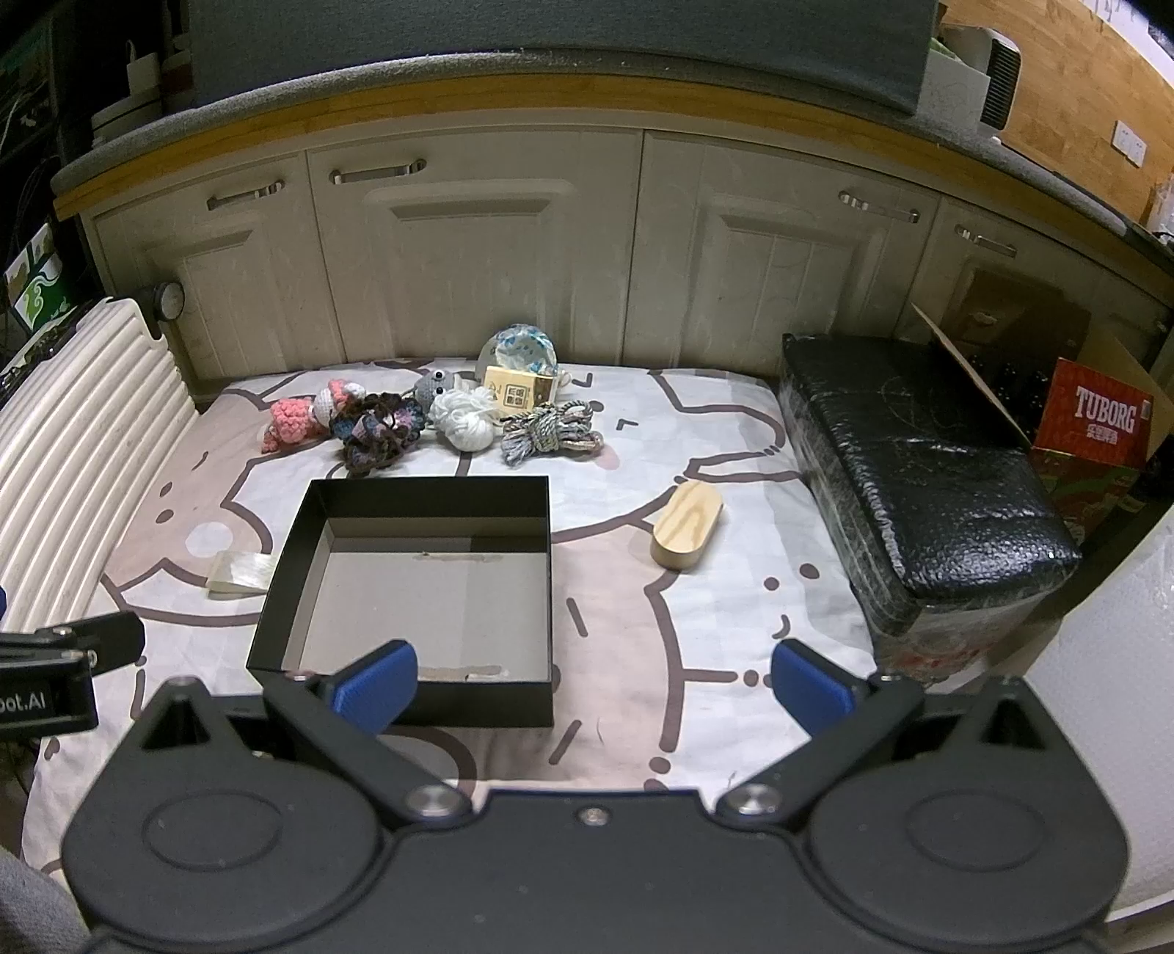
Input: Which side edge, left or right, would the black wrapped block at 924,470 leave the frame through if it took the longest horizontal path out?
A: right
B: left
Output: B
Input: If a gripper is opened to exactly fit the white yarn ball and then used on the black wrapped block at 924,470, would the opening be too wide or too narrow?
A: too wide
B: too narrow
Output: B
Input: Is a leftward sweep from the image centre the one that risks meeting the pink crochet doll?
A: yes
B: no
Output: A
Input: Moving the pink crochet doll the greatest distance sideways to touch a side border, which border, right or left, would it touch?
A: right
B: left
Output: A
